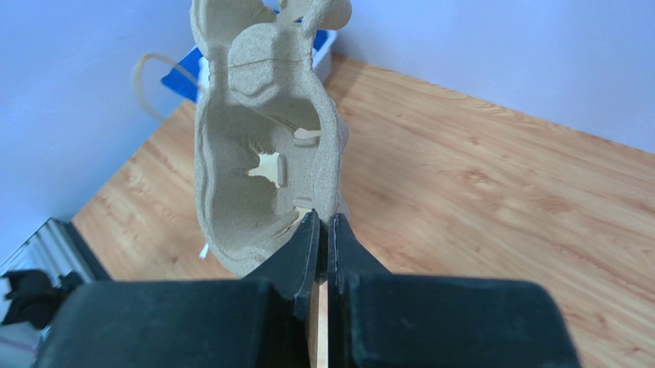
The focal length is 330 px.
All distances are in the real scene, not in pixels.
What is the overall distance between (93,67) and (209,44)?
2.485 ft

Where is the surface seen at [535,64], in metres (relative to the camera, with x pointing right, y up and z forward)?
(0.317, 0.177, 0.488)

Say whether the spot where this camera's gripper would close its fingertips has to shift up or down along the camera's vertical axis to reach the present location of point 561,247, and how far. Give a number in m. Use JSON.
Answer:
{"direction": "down", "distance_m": 0.075}

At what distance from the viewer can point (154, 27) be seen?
2.556 feet

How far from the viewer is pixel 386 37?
2.101ft

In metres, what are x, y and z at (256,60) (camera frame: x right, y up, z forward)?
(-0.031, 0.056, 0.150)

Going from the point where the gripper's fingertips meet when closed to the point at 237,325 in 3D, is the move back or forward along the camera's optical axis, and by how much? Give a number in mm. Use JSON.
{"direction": "back", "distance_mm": 118}

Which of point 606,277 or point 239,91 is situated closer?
point 239,91

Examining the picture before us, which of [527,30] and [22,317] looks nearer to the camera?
[527,30]

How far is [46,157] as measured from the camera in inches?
30.00

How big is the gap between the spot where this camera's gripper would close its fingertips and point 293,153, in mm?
40

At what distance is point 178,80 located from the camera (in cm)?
73.2

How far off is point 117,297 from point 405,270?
0.521m

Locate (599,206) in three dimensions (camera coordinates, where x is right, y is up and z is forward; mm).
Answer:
(402, -34, 474)

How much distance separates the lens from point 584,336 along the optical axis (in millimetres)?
413

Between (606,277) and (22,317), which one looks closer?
(606,277)

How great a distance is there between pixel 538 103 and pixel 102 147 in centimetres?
96.8

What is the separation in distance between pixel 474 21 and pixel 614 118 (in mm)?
249

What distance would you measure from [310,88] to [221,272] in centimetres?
54.9

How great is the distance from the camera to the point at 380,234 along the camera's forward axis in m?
0.554

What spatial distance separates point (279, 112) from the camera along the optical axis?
6.26 inches

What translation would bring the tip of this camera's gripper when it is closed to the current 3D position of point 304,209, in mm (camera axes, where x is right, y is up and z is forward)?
(-9, 4, 14)

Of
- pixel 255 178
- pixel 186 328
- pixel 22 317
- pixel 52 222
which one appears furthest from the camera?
pixel 52 222

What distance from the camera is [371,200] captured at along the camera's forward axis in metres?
0.589

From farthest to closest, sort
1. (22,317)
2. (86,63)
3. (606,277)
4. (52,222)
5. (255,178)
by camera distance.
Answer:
(52,222) → (86,63) → (22,317) → (606,277) → (255,178)

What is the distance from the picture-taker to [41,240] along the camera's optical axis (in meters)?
0.803

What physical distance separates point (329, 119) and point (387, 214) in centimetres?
45.5
